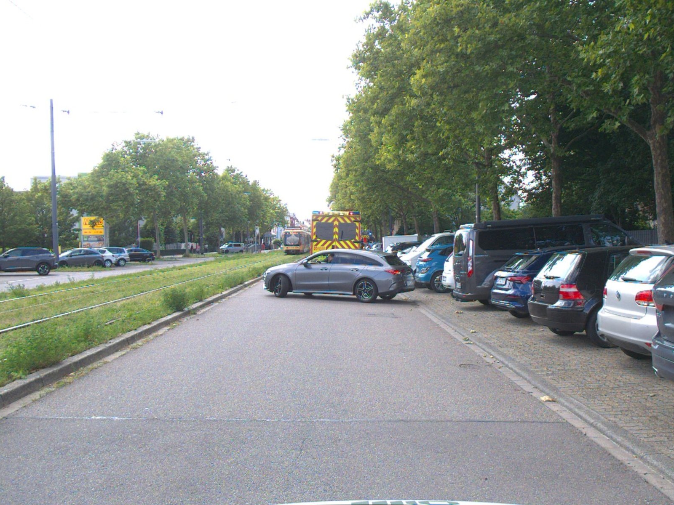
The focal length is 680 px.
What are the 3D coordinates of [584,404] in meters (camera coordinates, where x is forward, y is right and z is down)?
(6.66, 2.45, 1.44)

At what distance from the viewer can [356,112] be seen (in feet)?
71.4

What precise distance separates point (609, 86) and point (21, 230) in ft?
168

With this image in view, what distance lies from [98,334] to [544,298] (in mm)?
6666

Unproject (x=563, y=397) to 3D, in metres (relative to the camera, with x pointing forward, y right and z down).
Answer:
(7.00, 2.36, 1.45)

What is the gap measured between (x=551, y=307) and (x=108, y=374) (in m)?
6.47

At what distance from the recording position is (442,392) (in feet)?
23.8

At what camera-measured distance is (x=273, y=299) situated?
19.4 meters

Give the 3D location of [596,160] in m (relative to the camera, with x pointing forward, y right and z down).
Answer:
(32.20, 12.48, -4.21)

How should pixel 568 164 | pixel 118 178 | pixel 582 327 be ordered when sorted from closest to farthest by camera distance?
pixel 582 327 < pixel 568 164 < pixel 118 178

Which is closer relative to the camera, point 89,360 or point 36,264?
point 89,360

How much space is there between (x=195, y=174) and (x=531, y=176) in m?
50.7

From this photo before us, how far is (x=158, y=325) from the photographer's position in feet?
40.0

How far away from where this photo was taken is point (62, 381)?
778 centimetres

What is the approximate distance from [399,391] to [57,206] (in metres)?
54.2

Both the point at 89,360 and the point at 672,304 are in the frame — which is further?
the point at 89,360

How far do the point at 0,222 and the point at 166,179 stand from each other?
20.0 metres

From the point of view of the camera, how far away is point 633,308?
790cm

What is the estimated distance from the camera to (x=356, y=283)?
19.3m

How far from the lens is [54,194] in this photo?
56448 mm

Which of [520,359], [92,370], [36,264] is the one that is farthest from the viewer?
[36,264]

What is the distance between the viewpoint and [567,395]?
23.1ft
